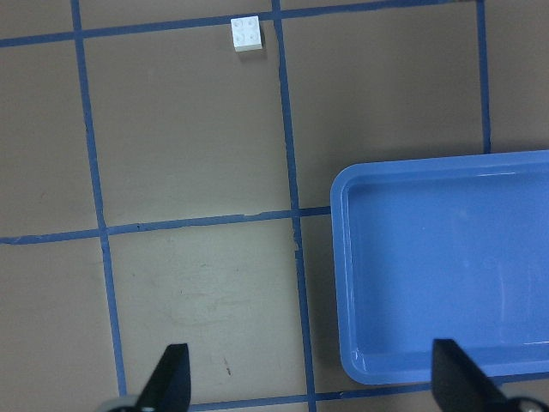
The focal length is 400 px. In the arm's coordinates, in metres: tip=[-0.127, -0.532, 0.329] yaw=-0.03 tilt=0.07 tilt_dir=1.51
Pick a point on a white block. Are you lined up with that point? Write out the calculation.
White block: at (246, 36)
Spot straight below the gripper: (288, 242)
Offset right in the picture ≈ -0.044 m
Offset up in the picture ≈ 0.242 m
Picture right, in the arm's axes = (cos(yaw), sin(yaw)) = (cos(-0.03), sin(-0.03)) = (1.000, -0.030)
Picture up, in the arm's axes = (-sin(yaw), cos(yaw)) = (0.030, 1.000)
Move = offset right × picture right + offset up × picture up = -0.044 × (1.000, -0.030) + 0.242 × (0.030, 1.000) = (-0.037, 0.243) m
New position = tip + move = (-0.127, -0.532) + (-0.037, 0.243) = (-0.164, -0.289) m
Length of the move = √((-0.037)² + 0.243²) = 0.246 m
Lined up (within 0.02 m)? 0.246 ≥ 0.02, so no
